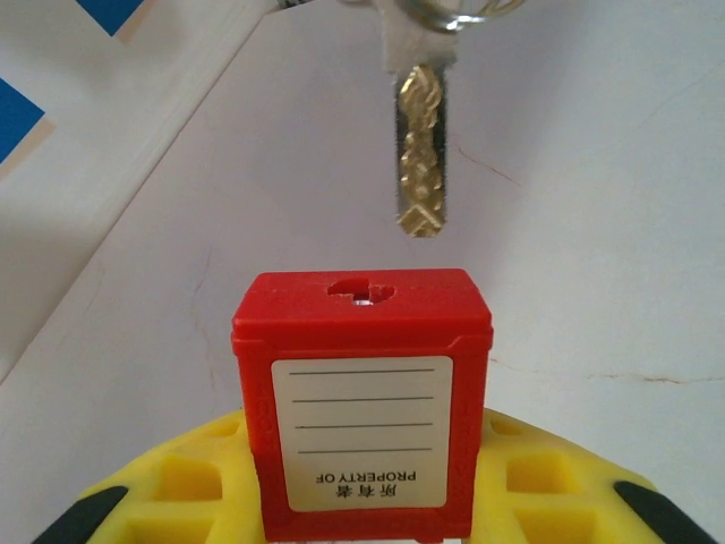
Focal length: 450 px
Measure how much further back the spot at (9, 135) is relative to the spot at (623, 110). Use metres.
Approx. 0.183 metres

Please give distance of the spot at (28, 47) from the spot at (699, 219). Use metres.
Approx. 0.623 metres

Camera distance of the spot at (600, 187), in metres?
Approx. 0.266 metres

The spot at (28, 47) closer than 1 metre to the lens? (yes/no)
Yes

